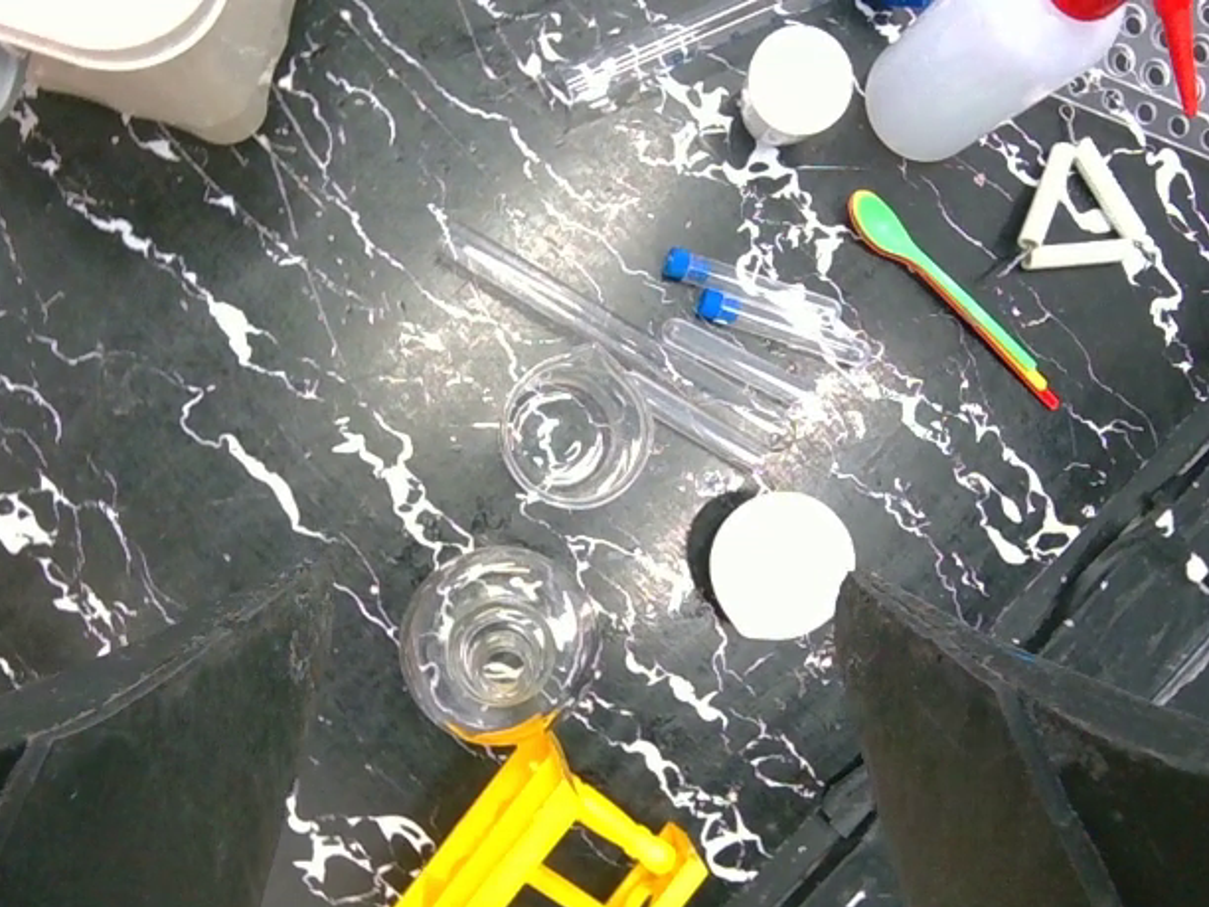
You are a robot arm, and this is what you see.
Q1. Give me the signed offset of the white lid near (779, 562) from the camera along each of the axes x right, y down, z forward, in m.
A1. (0.082, 0.035, 0.378)

